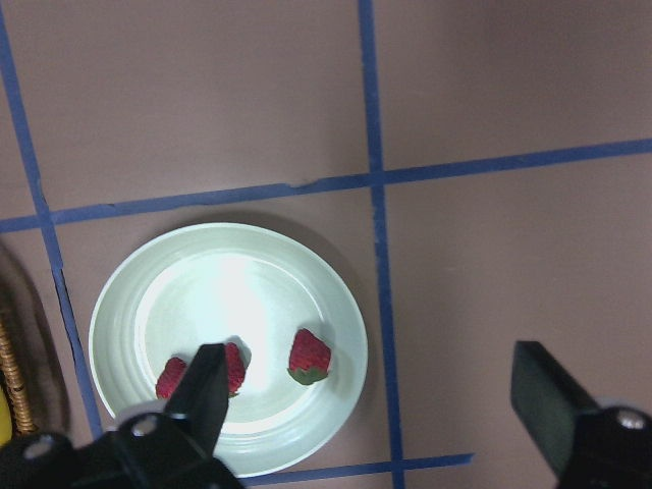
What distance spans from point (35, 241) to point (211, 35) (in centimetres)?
19.3

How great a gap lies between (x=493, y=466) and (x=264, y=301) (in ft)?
0.762

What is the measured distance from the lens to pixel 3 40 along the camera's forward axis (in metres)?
0.307

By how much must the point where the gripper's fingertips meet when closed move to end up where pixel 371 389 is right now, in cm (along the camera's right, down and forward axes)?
(1.8, 7.6, 21.1)

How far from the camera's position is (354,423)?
0.378 m

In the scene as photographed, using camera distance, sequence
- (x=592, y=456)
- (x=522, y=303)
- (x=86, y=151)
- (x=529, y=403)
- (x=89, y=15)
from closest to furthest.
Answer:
(x=592, y=456), (x=529, y=403), (x=89, y=15), (x=86, y=151), (x=522, y=303)

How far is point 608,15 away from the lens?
30.6cm

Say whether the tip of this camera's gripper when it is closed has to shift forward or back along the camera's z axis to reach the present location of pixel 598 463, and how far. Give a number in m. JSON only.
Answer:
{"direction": "back", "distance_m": 0.077}

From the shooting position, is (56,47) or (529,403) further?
(56,47)

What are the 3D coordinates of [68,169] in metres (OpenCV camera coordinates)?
(-0.183, -0.050, 0.328)

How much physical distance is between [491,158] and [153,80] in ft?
0.764

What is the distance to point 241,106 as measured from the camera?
318mm

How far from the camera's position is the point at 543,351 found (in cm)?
13.6

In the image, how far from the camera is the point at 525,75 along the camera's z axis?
0.314 meters

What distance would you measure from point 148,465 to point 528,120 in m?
0.313

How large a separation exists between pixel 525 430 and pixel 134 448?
36.2 cm

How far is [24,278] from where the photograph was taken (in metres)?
0.347

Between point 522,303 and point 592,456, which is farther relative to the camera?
point 522,303

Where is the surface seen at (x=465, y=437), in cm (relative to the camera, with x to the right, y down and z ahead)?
(10.5, 15.6, 38.1)

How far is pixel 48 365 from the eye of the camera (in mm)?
364

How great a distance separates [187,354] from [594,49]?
1.158ft

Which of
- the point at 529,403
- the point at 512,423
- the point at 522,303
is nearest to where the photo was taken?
the point at 529,403

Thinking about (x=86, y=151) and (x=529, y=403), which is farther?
(x=86, y=151)

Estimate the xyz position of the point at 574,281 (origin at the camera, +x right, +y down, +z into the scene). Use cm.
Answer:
(17.6, 2.9, 35.0)

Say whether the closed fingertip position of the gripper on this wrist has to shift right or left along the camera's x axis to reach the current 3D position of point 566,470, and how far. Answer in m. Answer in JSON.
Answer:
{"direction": "right", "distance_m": 0.029}

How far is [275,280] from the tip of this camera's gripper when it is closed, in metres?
0.191

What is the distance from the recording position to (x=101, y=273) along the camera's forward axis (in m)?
0.346
